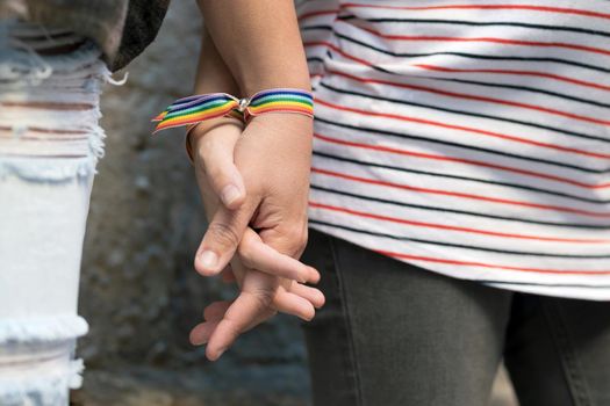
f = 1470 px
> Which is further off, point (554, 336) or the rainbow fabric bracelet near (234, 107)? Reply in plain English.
Between point (554, 336) and the rainbow fabric bracelet near (234, 107), the object deeper in the scene is point (554, 336).
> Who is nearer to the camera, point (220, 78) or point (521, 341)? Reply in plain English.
Of point (521, 341) and point (220, 78), the one nearer the lens is point (220, 78).
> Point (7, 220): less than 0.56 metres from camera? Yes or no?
no
